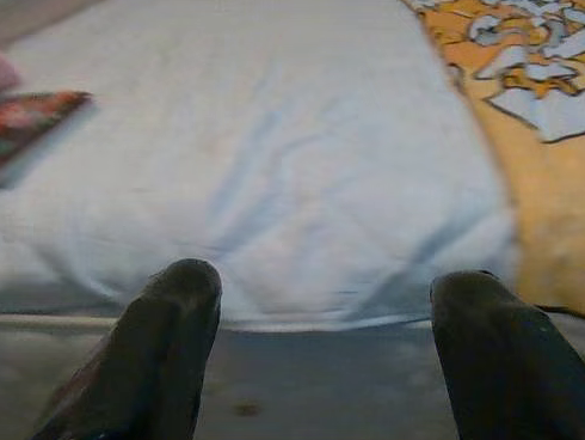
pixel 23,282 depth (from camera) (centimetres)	43.2
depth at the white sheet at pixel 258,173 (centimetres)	48.1
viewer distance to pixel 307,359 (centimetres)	44.3
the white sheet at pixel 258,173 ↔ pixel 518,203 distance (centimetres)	23.9
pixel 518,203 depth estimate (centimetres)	42.9
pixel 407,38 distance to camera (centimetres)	83.0
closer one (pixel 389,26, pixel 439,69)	pixel 439,69
